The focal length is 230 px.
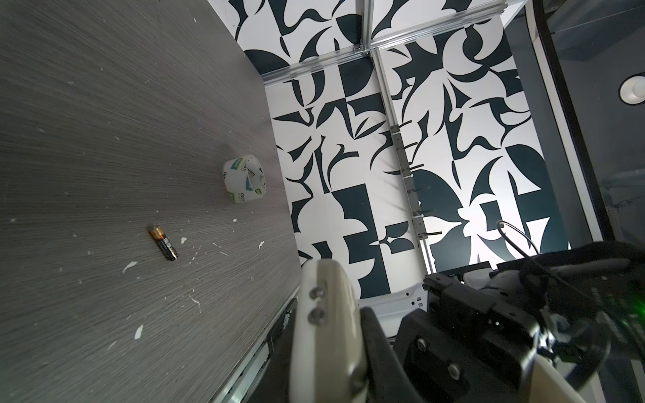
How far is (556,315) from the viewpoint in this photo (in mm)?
163

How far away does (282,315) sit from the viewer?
1.786ft

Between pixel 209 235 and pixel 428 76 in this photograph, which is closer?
pixel 209 235

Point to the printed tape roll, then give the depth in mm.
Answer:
(244, 178), 424 mm

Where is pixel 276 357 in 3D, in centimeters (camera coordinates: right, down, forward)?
(-1.7, 4.8, 7.1)

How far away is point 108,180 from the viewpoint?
0.732 feet

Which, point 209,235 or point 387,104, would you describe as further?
point 387,104

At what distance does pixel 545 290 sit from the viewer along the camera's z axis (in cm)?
17.6

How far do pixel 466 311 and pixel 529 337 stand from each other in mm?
30

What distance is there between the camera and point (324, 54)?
88.0 cm

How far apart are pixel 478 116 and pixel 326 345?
3.259 feet

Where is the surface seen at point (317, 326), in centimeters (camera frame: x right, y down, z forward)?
(-0.4, 3.6, 6.5)

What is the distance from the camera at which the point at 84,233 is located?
0.638 feet

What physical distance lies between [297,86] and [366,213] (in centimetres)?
55.0

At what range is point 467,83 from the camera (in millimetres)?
846

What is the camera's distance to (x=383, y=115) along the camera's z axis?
869mm

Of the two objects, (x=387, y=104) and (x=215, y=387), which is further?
(x=387, y=104)

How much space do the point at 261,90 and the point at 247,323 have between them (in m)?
0.69

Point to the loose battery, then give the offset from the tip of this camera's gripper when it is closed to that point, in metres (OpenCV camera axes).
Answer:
(164, 242), offset (-0.193, 0.004, 0.167)
